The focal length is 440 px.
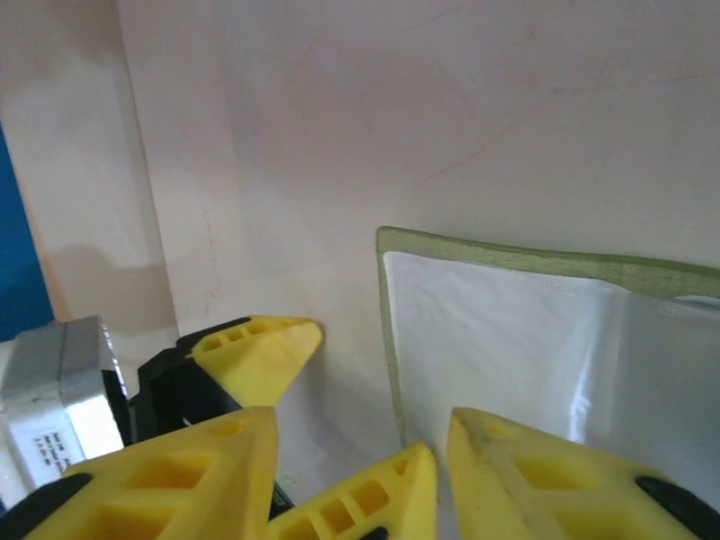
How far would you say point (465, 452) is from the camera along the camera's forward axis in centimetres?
8.0

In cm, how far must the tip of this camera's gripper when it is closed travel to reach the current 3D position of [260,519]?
2.6

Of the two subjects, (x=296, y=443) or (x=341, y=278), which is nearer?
(x=341, y=278)

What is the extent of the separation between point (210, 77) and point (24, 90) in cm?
31.4

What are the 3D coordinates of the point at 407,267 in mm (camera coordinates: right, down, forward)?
(19, -1, 168)

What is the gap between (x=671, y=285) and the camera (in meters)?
0.10

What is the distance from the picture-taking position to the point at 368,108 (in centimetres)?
16.7

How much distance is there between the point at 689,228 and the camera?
91 millimetres

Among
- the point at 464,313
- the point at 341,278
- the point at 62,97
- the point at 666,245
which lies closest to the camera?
the point at 666,245

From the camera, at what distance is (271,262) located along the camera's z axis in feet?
0.90

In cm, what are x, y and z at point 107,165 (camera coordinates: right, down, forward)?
(-29.7, -12.4, 52.0)

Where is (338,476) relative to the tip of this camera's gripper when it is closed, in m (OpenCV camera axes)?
(-0.013, 0.089, 0.168)

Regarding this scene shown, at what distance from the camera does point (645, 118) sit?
0.307 feet

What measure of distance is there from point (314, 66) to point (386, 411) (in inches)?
6.16

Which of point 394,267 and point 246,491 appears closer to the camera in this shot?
point 246,491

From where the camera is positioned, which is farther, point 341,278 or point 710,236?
point 341,278

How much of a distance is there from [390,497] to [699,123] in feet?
0.40

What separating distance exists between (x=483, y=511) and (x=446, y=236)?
9.3cm

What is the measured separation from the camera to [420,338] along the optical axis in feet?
0.56

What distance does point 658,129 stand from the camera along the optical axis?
92mm

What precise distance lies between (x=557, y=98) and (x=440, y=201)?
1.92 inches

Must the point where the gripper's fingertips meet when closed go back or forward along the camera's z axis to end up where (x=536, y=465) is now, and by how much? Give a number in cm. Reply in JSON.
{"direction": "back", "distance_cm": 2.2}

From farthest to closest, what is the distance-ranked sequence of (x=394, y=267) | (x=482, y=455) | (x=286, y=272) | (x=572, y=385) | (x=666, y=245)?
(x=286, y=272)
(x=394, y=267)
(x=572, y=385)
(x=666, y=245)
(x=482, y=455)

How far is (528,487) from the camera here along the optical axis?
62 mm

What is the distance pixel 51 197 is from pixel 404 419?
0.50 meters

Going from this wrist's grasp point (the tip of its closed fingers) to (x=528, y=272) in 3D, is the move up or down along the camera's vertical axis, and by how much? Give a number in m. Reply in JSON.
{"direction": "up", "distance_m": 0.033}

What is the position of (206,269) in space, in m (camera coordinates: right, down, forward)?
(-0.139, -0.001, 0.404)
